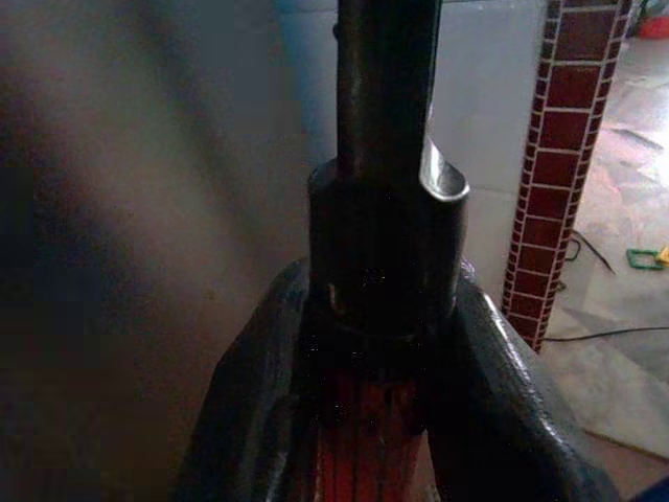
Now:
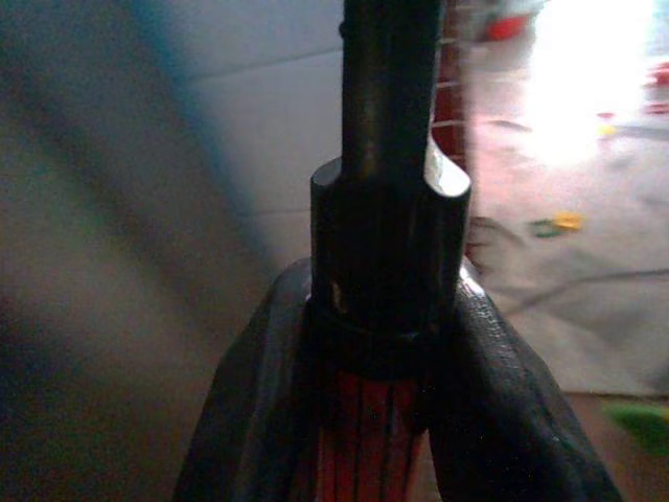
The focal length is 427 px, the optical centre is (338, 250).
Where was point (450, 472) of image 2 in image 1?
on the gripper
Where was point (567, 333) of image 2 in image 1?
[636, 379]
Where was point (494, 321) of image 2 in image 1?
on the gripper
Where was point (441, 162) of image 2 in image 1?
on the gripper
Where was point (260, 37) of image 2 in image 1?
out of view
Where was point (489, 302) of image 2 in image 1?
on the gripper
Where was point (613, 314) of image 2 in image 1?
out of view
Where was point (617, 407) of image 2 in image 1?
out of view
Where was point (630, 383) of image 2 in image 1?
out of view
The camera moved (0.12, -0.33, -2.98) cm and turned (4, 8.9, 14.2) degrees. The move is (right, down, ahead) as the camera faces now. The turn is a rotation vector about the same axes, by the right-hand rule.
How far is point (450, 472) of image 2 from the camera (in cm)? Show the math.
Match in image 1: it moves with the camera, so can't triangulate
Estimated depth ≈ 6.6 cm
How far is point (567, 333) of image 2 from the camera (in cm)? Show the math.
Match in image 1: (636, 379)
Lens distortion: small
Corrected for the turn = (636, 379) rotated by (-4, -8.9, -14.2) degrees = (574, 334)
Disparity in x = 574 - 567 = 7 px, too small to triangulate
Estimated depth ≈ 92.6 cm
